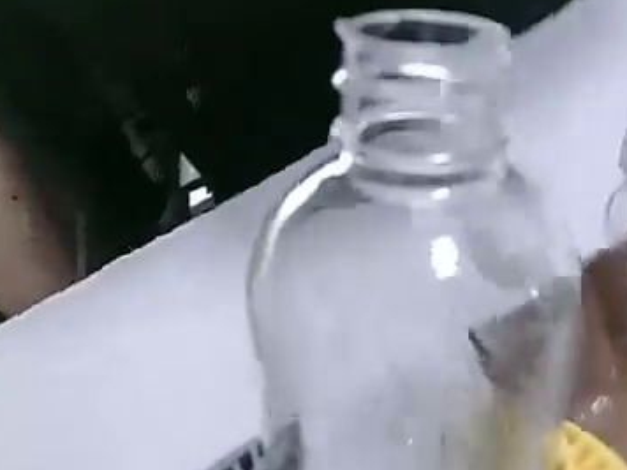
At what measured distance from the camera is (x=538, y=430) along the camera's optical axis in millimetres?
106

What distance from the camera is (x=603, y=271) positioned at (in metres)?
0.297

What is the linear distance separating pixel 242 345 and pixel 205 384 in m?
0.024

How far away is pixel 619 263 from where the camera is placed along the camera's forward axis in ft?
0.959

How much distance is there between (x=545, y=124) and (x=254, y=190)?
156 millimetres

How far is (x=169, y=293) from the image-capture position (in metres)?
0.407

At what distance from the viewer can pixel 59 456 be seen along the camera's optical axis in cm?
36.5

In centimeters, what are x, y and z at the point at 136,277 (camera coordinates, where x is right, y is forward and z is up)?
(-9.1, 42.0, -2.2)

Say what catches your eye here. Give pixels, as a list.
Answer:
- uncapped bottle (409, 331)

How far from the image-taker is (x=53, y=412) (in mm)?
382

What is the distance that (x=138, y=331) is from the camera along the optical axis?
0.397 meters

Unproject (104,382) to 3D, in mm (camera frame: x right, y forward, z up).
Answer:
(-99, 384, -70)

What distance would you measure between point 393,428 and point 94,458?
29.0 cm

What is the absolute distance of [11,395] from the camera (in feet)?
1.301

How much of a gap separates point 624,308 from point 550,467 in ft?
0.714
